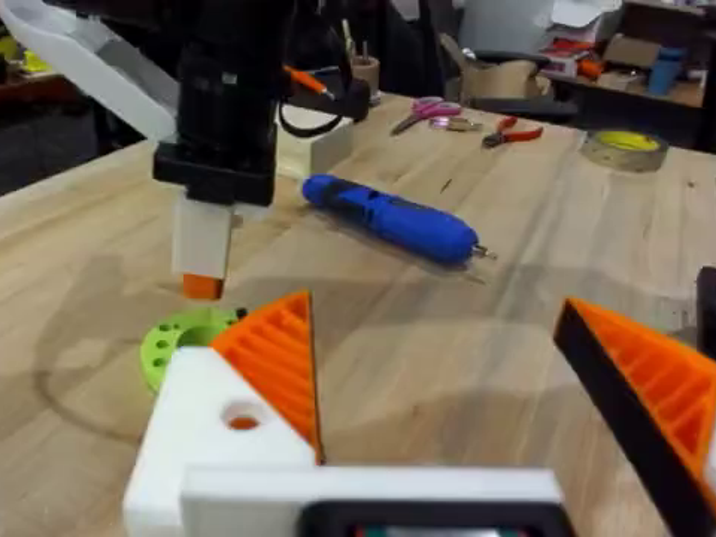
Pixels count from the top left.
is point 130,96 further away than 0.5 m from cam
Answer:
nope
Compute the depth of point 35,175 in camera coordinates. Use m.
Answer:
2.558 m from the camera.
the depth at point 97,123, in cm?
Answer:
Somewhere near 192.3 cm.
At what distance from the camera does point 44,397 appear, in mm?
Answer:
It's roughly 354 mm from the lens.
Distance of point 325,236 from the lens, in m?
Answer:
0.567 m.
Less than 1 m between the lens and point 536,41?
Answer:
nope
